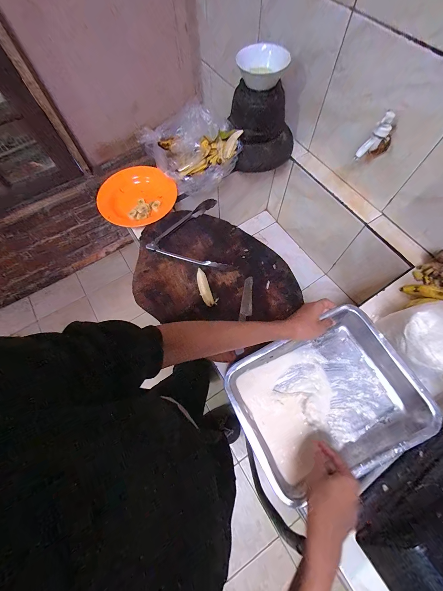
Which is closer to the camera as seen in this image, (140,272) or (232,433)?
(140,272)

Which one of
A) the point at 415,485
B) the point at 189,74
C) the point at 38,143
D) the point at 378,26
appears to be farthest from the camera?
the point at 189,74

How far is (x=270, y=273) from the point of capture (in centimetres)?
56.2

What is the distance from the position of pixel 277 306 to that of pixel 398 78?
1.669 ft

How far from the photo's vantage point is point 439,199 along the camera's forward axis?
52.9 centimetres

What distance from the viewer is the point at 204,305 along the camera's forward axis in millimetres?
537

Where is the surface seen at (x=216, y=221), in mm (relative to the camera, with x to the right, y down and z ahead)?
(-13, -196, 633)

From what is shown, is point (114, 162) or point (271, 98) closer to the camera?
point (271, 98)

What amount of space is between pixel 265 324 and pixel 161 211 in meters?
0.427

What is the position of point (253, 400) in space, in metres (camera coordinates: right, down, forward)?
(0.062, 0.202, 0.464)

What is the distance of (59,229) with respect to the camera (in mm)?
1206

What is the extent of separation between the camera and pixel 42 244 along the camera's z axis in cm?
122.5

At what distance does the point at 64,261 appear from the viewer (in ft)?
4.489

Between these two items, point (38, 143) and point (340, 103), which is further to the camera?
point (38, 143)

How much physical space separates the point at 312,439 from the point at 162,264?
471 millimetres

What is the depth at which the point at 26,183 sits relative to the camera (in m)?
1.021

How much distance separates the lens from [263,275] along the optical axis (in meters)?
0.560

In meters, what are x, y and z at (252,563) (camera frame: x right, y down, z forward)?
(0.119, 1.047, 0.937)

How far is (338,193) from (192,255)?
46.6 centimetres

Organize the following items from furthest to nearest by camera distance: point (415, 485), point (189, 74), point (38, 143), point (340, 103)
point (189, 74) > point (38, 143) > point (340, 103) > point (415, 485)

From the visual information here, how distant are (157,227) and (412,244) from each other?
64.7cm

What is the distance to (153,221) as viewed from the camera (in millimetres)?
627

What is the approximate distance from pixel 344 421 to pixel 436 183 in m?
0.537
